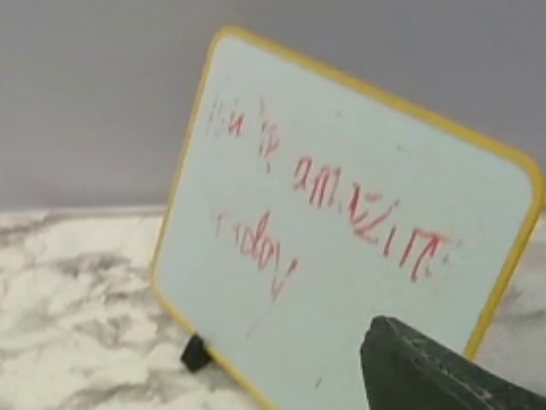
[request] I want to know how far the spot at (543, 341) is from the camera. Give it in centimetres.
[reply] 68.3
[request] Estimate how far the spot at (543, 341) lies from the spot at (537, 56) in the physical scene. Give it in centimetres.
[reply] 24.5
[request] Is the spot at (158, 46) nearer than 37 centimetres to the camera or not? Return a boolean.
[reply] false
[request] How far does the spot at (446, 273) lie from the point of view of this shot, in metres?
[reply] 0.527
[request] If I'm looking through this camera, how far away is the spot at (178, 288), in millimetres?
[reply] 751
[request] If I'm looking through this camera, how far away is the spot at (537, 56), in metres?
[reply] 0.706
